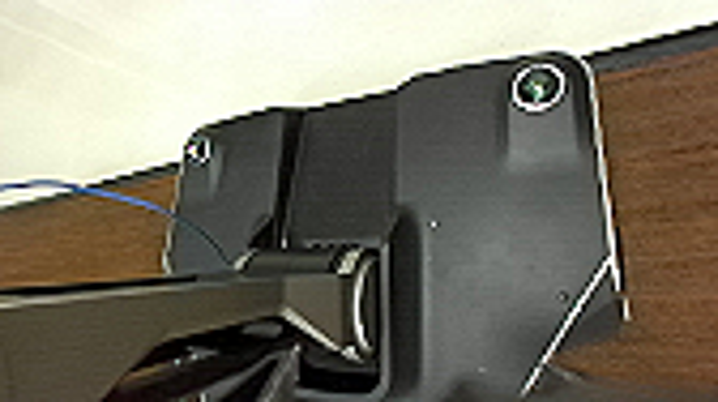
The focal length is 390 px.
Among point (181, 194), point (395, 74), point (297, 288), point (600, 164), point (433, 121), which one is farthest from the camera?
point (395, 74)

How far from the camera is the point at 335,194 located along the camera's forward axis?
570 millimetres

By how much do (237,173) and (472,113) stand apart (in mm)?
377

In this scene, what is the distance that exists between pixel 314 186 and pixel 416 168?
181mm

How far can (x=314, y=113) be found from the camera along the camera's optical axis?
2.095 feet

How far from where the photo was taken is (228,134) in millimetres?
659

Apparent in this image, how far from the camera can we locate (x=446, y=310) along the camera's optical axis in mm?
428

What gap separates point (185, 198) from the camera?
2.197 feet

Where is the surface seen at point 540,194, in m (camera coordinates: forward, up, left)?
(0.421, 0.007, -0.198)

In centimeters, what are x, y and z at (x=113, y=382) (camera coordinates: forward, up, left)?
(19.9, -9.4, 12.7)

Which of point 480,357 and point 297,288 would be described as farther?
point 480,357

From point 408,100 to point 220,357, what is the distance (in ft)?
1.224

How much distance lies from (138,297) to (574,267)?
384 mm

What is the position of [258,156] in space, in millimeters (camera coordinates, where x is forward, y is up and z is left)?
(617, 72, 160)

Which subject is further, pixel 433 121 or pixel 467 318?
pixel 433 121

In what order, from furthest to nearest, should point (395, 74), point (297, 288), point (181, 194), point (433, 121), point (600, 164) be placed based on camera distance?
point (395, 74) > point (181, 194) > point (433, 121) > point (600, 164) > point (297, 288)

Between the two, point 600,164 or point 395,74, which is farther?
point 395,74

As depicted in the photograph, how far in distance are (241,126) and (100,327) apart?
49.2 cm

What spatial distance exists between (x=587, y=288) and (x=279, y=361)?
1.154 feet

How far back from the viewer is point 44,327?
18.3 cm

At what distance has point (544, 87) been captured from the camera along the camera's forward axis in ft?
1.412

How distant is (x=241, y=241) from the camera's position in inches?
23.23

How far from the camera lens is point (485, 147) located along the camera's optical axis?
1.490 ft
